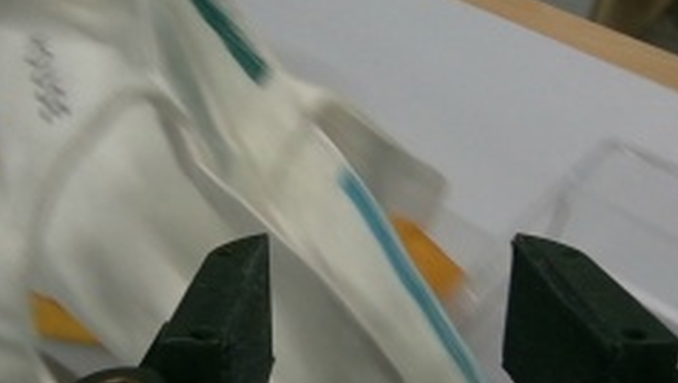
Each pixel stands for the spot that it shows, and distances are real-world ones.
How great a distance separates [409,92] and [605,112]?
135 mm

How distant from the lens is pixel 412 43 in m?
0.483

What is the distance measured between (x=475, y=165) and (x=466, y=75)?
103 mm

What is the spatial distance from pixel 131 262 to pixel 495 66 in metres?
0.356

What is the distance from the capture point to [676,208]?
1.172ft

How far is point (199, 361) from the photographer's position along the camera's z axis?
6.8 centimetres

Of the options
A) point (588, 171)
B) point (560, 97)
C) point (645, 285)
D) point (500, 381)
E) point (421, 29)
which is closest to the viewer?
point (500, 381)

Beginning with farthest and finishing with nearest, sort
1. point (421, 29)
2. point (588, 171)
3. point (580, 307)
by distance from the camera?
point (421, 29), point (588, 171), point (580, 307)

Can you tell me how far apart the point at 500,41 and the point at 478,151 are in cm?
14.4

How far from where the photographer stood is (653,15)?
5.880 ft

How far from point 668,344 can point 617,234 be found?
0.296 meters

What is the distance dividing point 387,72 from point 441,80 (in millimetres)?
39

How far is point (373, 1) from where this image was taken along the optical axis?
533 millimetres

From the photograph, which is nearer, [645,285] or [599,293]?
[599,293]

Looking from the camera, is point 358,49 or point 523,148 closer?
point 523,148

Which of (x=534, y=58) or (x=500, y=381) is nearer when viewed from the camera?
(x=500, y=381)

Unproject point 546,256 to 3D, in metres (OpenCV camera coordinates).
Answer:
(0.030, 0.010, 0.090)

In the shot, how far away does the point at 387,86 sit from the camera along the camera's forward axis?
0.437m

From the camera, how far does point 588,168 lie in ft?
1.246

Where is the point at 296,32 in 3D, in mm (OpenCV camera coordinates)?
(-33, -122, 487)

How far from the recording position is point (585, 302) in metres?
0.077

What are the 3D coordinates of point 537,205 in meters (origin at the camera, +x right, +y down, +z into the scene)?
(0.114, 0.008, 0.353)

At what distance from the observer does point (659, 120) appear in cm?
42.3
